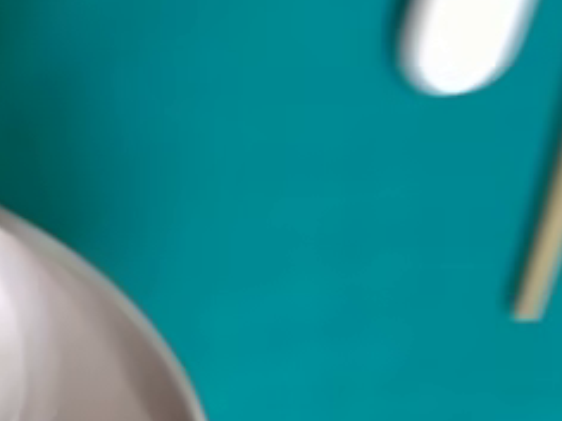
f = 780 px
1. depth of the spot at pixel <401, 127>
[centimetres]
Roughly 14.9 cm.
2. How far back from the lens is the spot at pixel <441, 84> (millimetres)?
Roughly 141 mm from the viewpoint.
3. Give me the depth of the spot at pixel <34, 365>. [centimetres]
About 12.6 cm.
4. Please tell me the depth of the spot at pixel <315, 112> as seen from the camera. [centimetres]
About 13.9 cm from the camera.
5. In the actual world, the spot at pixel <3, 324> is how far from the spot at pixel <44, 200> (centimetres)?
approx 2.1 cm
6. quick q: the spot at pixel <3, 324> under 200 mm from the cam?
Yes.
